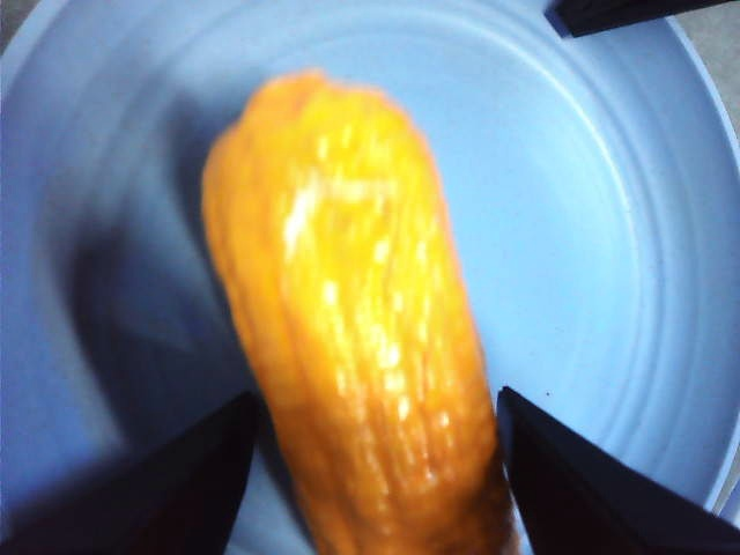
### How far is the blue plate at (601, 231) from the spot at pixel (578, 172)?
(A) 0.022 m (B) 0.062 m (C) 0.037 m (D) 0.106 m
A

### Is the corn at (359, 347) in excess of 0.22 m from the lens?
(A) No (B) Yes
A

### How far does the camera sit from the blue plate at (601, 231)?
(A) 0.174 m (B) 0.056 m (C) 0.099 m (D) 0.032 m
A

